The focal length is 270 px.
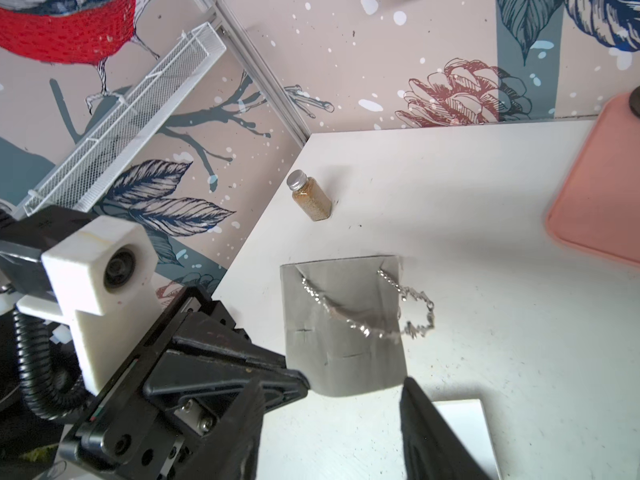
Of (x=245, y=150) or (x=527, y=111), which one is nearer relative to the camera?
(x=527, y=111)

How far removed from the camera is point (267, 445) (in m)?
0.436

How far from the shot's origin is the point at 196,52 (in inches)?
23.09

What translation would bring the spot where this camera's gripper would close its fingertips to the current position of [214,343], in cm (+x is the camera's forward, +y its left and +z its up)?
(6.3, 6.5, -0.6)

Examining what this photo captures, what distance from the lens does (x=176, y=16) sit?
58.8 centimetres

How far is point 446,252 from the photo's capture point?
1.420 feet

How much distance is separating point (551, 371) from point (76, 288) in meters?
0.429

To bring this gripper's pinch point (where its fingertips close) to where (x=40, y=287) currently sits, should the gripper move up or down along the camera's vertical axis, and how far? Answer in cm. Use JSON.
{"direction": "up", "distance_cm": 3.1}

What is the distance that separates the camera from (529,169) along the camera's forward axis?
16.70 inches

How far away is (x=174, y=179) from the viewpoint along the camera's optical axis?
0.651 meters

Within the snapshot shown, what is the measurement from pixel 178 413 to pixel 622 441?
39.6 centimetres

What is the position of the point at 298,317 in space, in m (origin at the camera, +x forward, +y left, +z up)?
(0.143, 0.011, -0.038)

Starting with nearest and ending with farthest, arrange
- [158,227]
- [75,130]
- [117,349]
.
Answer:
[117,349] → [75,130] → [158,227]

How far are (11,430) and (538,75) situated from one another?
72.0 centimetres

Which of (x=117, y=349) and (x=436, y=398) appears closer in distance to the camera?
(x=117, y=349)

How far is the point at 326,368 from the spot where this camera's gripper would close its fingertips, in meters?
0.044

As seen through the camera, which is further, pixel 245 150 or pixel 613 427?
pixel 245 150

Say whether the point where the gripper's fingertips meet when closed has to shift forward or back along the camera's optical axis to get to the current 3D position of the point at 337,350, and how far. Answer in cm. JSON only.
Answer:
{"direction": "forward", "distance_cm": 4.0}

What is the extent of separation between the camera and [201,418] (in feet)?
0.532

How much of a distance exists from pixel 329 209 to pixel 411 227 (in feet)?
0.650

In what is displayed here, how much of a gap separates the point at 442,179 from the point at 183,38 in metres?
0.597

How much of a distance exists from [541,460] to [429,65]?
1.923 ft

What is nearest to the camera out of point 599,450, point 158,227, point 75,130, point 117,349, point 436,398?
point 117,349

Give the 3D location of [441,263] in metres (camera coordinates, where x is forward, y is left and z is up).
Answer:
(0.428, -0.198, -0.035)

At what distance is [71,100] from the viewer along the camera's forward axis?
0.506 metres

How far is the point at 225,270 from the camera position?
2.579 ft

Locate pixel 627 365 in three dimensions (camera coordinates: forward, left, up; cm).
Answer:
(27.1, -32.5, -12.4)
